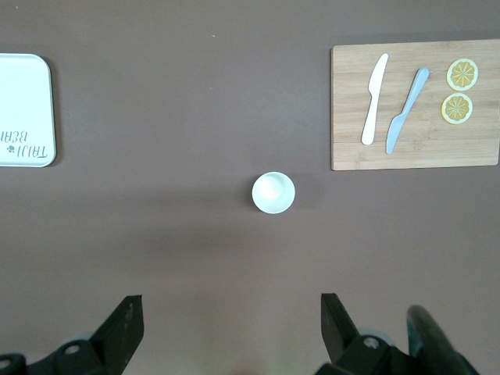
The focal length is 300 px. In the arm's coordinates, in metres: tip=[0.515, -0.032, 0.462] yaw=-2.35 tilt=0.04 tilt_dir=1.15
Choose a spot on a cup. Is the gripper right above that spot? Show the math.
Cup: pixel (273, 191)
Spot straight below the gripper: (251, 193)
Gap right in the image: about 0.042 m
Gap up in the image: about -0.001 m
Image right, in the arm's axes = (cos(yaw), sin(yaw)) = (cos(-2.35), sin(-2.35)) = (-0.703, -0.711)
Image up, in the arm's axes = (-sin(yaw), cos(yaw)) = (0.711, -0.703)
Move = gap right * image right + gap up * image up = 0.042 * (-0.703, -0.711) + (-0.001) * (0.711, -0.703) = (-0.030, -0.029) m
New position = tip + move = (0.515, -0.032) + (-0.030, -0.029) = (0.485, -0.061) m
Length of the move = sqrt((-0.030)^2 + (-0.029)^2) = 0.042 m
Lined up (within 0.02 m)? 0.042 >= 0.02, so no
